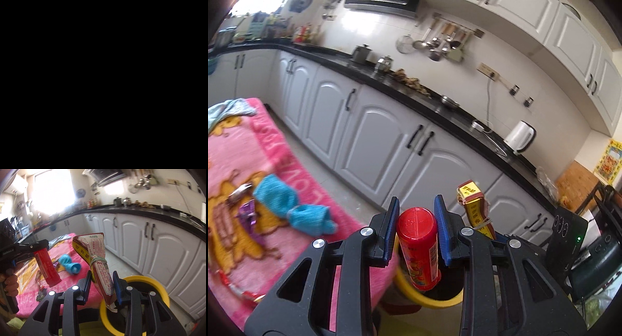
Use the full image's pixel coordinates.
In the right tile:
The estimated distance from the red canister at x=419, y=248 to point x=498, y=152 is 70.3 cm.
In terms of distance to the camera, between the red canister at x=419, y=248 and the tied snack packet at x=474, y=209 the larger belongs to the tied snack packet.
The pink blanket at x=294, y=165 appears at a camera distance of 29.4 cm.
Seen from the camera, of point x=363, y=252 and point x=336, y=46 the further one is point x=336, y=46.
The z-distance from the camera to point x=498, y=152 is 66.6 cm.
